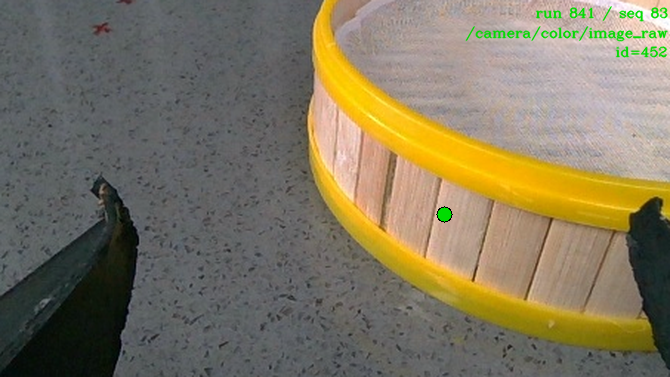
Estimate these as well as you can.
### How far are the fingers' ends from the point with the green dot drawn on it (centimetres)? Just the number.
10.3

